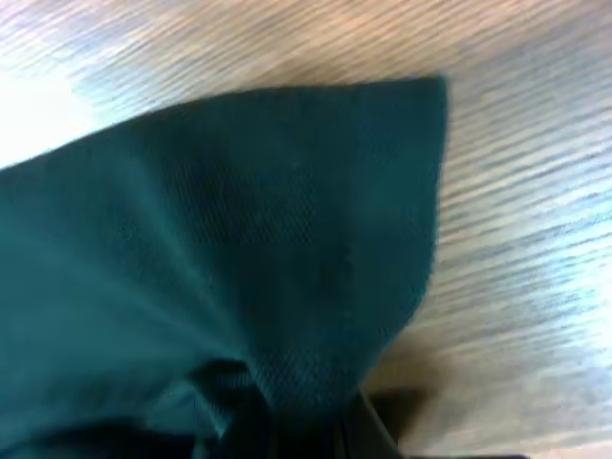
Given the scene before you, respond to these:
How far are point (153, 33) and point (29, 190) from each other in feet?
0.226

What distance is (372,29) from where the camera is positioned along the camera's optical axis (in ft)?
0.381

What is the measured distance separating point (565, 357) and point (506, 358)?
0.73 inches

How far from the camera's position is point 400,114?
117 mm

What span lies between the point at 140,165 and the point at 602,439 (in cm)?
18.1

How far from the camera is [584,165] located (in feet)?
0.384

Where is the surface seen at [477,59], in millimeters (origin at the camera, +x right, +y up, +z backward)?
(48, 48, -114)

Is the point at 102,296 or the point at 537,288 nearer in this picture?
the point at 537,288

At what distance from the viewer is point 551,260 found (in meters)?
0.126

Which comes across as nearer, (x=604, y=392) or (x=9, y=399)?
(x=604, y=392)

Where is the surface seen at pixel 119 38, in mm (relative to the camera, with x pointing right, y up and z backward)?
(-58, 59, -129)

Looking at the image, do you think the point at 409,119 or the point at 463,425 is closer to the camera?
the point at 409,119

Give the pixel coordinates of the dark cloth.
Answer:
[189,255]

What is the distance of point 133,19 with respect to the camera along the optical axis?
126 mm

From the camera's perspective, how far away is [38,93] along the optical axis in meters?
0.138

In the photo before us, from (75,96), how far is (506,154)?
13.8 cm

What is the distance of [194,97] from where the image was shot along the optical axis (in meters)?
0.130

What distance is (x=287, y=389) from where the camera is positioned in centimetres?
7.8
